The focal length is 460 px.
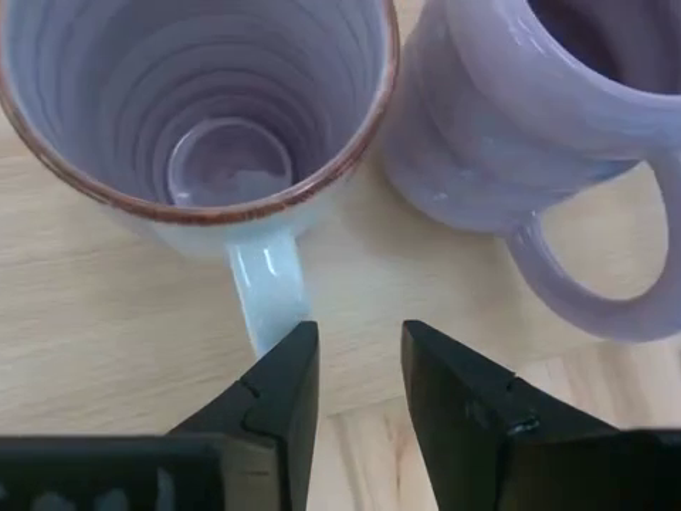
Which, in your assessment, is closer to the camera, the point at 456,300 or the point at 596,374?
the point at 456,300

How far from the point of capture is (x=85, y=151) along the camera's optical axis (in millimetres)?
113

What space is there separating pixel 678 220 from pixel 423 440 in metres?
0.09

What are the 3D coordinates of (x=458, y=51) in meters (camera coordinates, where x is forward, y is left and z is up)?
(0.127, -0.032, 0.055)

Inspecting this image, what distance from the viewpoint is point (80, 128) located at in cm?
11.2

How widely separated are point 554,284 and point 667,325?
0.148ft

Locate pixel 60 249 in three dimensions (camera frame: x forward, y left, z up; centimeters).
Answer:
(17.7, 11.2, 0.3)

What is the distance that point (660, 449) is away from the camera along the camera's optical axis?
0.121 ft

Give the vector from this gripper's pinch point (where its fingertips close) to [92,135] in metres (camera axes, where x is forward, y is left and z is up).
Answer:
(0.011, 0.071, 0.051)

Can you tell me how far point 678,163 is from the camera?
115mm

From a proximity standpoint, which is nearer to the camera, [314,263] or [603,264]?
[314,263]

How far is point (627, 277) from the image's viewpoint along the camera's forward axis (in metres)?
0.22

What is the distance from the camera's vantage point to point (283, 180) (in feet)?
0.60

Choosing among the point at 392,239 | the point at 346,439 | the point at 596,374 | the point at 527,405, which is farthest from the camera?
the point at 596,374

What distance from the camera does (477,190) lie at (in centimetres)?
16.5

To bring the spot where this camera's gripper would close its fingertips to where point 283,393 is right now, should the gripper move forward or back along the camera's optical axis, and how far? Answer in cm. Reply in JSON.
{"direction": "back", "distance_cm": 4.0}

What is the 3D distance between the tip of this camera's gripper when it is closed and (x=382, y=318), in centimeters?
8.7

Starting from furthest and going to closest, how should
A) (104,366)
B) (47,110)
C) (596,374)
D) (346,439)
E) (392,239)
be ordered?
(596,374) > (346,439) > (392,239) > (104,366) > (47,110)

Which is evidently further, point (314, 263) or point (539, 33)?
point (314, 263)

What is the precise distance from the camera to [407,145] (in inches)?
6.93

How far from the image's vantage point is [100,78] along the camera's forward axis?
117 millimetres

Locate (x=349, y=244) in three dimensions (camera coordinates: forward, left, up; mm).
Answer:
(199, -4, 5)

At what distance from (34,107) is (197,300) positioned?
0.343ft

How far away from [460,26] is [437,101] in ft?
0.09

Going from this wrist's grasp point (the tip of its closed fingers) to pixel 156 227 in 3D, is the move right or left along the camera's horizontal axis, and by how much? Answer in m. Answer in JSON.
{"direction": "left", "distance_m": 0.041}

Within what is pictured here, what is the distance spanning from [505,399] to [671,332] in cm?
9.9

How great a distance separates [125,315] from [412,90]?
0.14 metres
